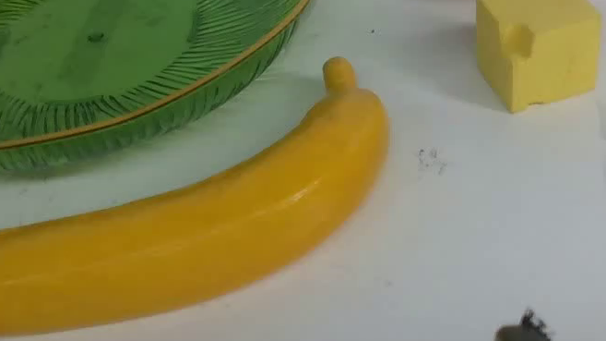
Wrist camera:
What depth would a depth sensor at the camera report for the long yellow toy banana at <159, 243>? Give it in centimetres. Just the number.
26.4
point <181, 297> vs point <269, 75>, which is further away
point <269, 75>
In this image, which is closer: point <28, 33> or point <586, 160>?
point <586, 160>
